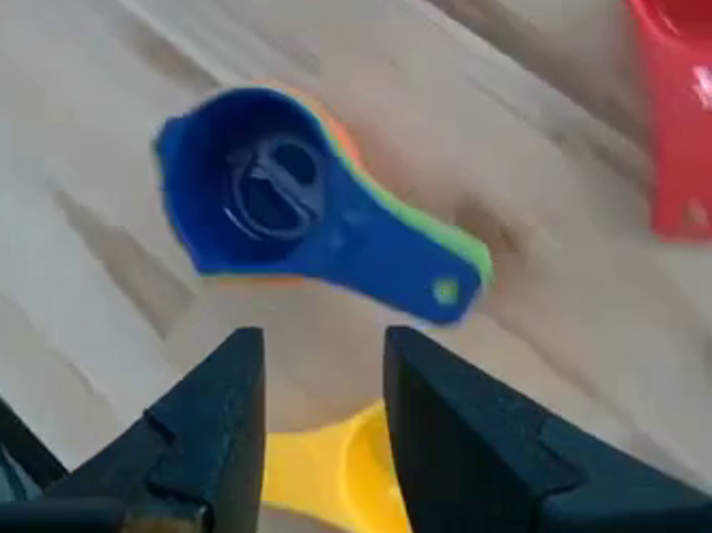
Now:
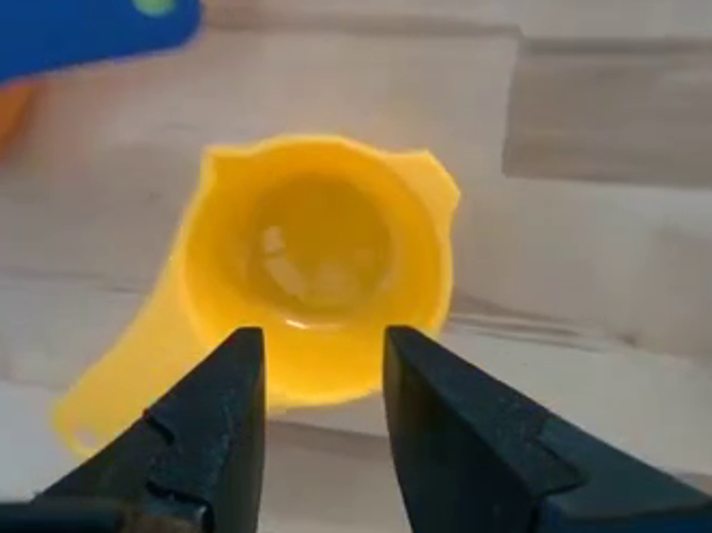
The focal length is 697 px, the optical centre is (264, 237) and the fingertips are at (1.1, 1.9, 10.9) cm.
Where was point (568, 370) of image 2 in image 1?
out of view
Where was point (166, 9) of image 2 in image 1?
[449, 302]
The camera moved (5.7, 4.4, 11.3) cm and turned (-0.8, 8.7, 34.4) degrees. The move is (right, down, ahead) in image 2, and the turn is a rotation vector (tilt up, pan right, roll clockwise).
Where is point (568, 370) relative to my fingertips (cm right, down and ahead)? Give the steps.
In image 1: out of view, so can't triangulate
Depth by eye ~ 21.6 cm
Right of the camera = (x - centre x) * depth / focal length = (568 - 264) * 21.6 / 697 = 9.4 cm
Down from the camera = (y - centre y) * depth / focal length = (370 - 237) * 21.6 / 697 = 4.1 cm
Offset = (right, down, depth) - fingertips = (9.4, 4.1, 21.6) - (1.1, 1.9, 10.9) = (8.3, 2.2, 10.7) cm
If I closed now, would that point be between the fingertips? no
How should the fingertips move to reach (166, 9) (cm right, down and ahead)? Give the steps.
In image 1: (449, 302)
Lens distortion: small
Without the rotation = (449, 302) rotated by (0.8, -8.7, -34.4) degrees = (347, 209)
Parallax in y = 209 - 9 = 200 px
Pixels from centre = 209 - 237 = -28 px
Depth = (focal length * move down - pixels from centre * move ahead) / parallax = (697 * 4.4 - (-28) * 11.3) / 200 = (3066.8 - (-316.4)) / 200 = 3383.2 / 200 = 16.9 cm
Right of the camera = (x - centre x) * depth / focal length = (166 - 264) * 16.9 / 697 = -2.4 cm
Down from the camera = (y - centre y) * depth / focal length = (9 - 237) * 16.9 / 697 = -5.5 cm
Offset = (right, down, depth) - fingertips = (-2.4, -5.5, 16.9) - (1.1, 1.9, 10.9) = (-3.5, -7.4, 6.0) cm
If I closed now, would that point be between the fingertips? no
